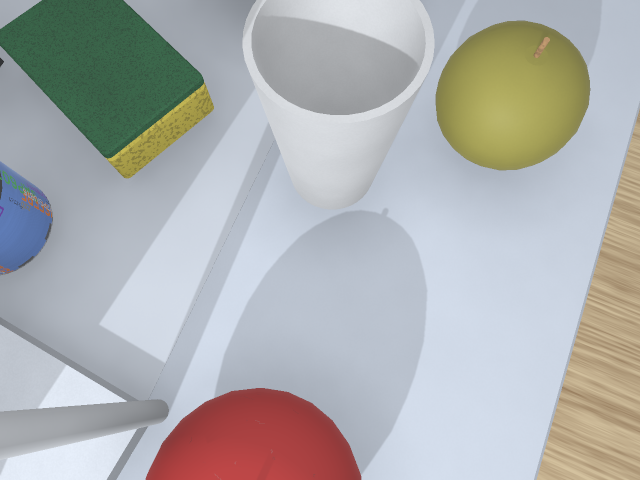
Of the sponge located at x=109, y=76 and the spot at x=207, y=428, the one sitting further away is the sponge located at x=109, y=76.
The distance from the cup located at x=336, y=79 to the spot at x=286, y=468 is 6.5 inches.
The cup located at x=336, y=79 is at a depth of 9.0 inches.
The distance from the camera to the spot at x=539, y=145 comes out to 8.7 inches.
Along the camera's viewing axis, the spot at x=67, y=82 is 9.7 inches out.
